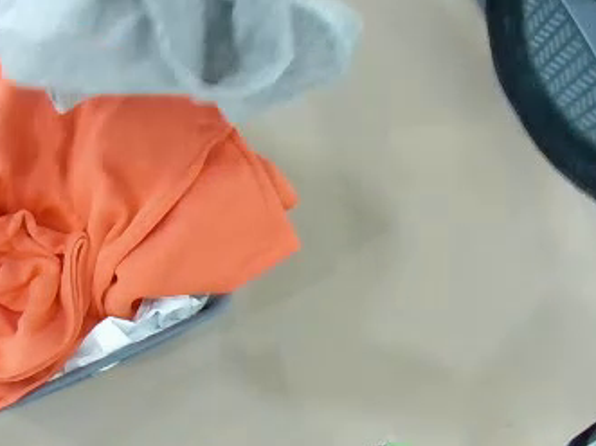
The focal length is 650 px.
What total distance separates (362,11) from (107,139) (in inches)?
15.60

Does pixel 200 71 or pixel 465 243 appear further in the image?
pixel 465 243

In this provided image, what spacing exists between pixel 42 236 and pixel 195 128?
0.129 metres

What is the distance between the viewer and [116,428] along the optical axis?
1.705 feet

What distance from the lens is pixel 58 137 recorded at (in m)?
0.420

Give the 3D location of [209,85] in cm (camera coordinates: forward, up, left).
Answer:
(29.4, 6.4, 3.9)

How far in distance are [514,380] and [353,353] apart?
0.572 ft

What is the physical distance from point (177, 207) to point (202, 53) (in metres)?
0.145

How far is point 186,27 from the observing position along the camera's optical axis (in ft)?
0.915

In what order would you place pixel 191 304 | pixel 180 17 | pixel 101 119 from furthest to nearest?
pixel 191 304
pixel 101 119
pixel 180 17

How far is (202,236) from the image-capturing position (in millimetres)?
416

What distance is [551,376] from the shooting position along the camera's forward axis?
24.86 inches

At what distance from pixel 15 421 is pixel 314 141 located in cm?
38.2

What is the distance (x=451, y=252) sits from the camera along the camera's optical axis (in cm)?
64.0

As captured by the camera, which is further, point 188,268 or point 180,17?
point 188,268

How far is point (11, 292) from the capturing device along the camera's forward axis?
41.0cm

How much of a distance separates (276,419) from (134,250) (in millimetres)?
231

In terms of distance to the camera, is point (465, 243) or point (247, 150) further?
point (465, 243)

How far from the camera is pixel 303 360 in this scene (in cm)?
57.5

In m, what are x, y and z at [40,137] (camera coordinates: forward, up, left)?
(0.416, 0.060, 0.172)

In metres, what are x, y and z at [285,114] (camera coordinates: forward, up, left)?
(0.638, 0.107, 0.011)

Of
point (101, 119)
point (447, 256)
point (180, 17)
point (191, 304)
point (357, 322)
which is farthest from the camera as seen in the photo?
point (447, 256)

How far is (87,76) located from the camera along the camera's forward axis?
0.995 ft
